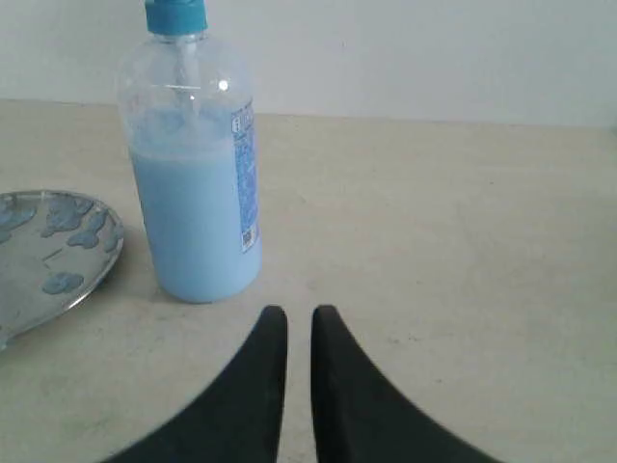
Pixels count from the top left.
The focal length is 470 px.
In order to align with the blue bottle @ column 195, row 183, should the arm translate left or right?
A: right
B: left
B: left

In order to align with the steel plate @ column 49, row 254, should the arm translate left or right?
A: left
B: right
A: left

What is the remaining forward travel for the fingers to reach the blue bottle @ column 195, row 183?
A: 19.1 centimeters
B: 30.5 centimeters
A: 19.1 centimeters

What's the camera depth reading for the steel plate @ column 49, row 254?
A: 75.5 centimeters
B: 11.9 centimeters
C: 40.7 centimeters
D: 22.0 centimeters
C: 40.7 centimeters

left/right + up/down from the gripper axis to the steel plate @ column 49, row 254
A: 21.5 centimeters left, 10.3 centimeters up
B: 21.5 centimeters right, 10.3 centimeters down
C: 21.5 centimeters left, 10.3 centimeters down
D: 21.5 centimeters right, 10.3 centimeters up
C: 21.5 centimeters left, 10.3 centimeters down

